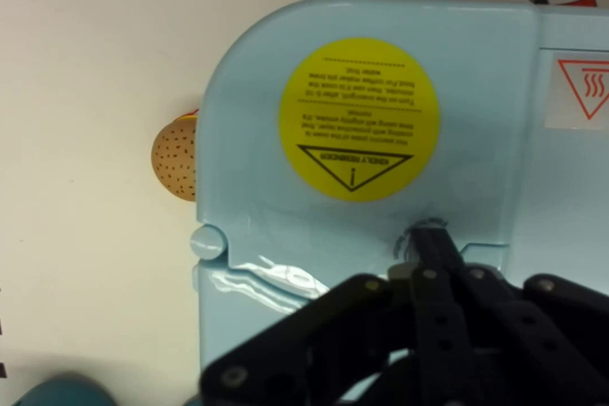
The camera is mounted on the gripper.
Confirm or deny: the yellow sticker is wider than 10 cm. no
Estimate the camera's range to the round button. 17.7 cm
